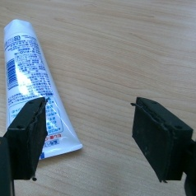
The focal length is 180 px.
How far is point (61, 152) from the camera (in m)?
0.140
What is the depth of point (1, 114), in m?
0.171
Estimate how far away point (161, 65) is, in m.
0.209
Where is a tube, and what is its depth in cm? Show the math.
Position in the image: (28, 78)
Opposite edges: (6, 101), (54, 81)
Size in pixels = √((54 − 6)² + (101 − 81)²) = 52 px
Real size ≈ 4.5 cm
Distance = focal length × real size ÷ size in pixels = 180 × 4.5 ÷ 52 = 15.6 cm
